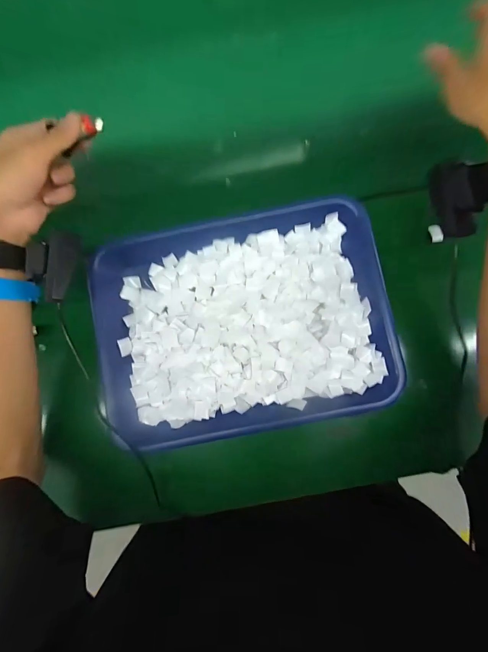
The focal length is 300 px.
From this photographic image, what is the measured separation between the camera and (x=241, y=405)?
359mm

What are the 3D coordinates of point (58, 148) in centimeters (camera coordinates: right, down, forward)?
(-18.3, -17.5, 29.9)

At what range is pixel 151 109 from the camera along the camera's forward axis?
622mm

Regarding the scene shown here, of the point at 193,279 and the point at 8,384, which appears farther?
the point at 193,279

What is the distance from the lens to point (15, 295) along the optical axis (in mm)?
295

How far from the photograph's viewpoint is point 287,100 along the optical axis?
689 mm

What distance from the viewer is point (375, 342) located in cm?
35.5

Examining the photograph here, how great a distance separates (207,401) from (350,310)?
20.1 cm

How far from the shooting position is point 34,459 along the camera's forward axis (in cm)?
31.4

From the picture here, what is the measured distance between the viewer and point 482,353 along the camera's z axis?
0.976ft

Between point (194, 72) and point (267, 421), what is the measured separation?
70.2 cm

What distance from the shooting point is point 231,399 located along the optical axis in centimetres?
36.0

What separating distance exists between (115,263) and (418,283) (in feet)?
1.422

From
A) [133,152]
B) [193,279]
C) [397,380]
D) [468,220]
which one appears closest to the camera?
[468,220]

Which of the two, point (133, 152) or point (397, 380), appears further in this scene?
point (133, 152)

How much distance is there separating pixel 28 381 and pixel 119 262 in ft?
0.549

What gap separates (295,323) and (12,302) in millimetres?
296

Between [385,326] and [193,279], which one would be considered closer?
[385,326]

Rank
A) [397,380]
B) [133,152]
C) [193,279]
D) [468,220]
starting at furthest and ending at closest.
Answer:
[133,152], [193,279], [397,380], [468,220]

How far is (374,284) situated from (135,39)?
61.6 centimetres

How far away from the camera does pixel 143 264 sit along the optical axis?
384 millimetres

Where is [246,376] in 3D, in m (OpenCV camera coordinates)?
(0.003, 0.060, 0.359)

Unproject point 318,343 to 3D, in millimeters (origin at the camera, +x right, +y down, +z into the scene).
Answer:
(86, 21, 352)
